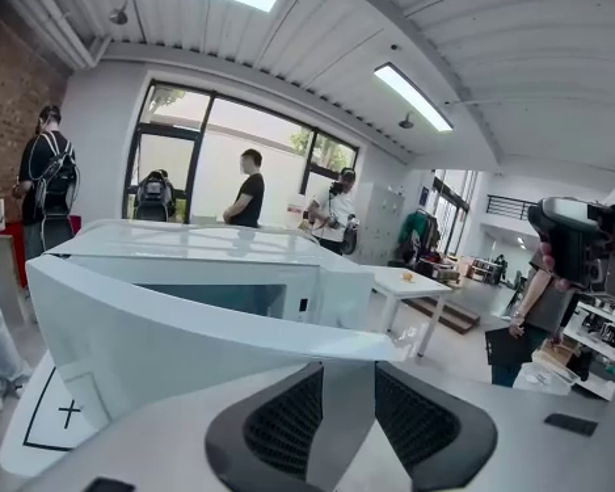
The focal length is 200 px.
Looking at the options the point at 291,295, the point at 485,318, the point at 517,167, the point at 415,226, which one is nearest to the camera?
the point at 291,295

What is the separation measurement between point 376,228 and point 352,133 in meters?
1.819

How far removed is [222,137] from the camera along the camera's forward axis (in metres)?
2.768

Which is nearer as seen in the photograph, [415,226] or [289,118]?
[289,118]

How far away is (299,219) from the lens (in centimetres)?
295.4

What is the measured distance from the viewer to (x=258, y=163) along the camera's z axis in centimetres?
214.1

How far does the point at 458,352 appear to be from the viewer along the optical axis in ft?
5.494

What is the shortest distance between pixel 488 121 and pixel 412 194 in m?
2.604

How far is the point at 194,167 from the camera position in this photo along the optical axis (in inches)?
105.34

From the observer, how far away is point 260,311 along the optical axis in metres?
0.426

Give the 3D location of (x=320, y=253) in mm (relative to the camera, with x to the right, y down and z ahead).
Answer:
(25, 15, 385)

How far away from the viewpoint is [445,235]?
4.865 metres

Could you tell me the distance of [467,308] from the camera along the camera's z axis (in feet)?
9.198

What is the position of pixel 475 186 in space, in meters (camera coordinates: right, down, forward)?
(4.954, -1.959, 4.589)

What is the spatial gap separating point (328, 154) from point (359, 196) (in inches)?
38.45

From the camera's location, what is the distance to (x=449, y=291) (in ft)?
4.784

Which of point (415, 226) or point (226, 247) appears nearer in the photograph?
point (226, 247)

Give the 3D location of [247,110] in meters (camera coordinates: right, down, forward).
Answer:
(-0.990, -2.070, 2.813)

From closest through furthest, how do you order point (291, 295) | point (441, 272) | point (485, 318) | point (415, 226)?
point (291, 295) → point (485, 318) → point (441, 272) → point (415, 226)

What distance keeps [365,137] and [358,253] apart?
2158mm

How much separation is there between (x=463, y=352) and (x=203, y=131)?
4.484 metres

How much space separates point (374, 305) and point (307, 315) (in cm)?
268.4

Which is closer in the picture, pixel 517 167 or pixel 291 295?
pixel 291 295
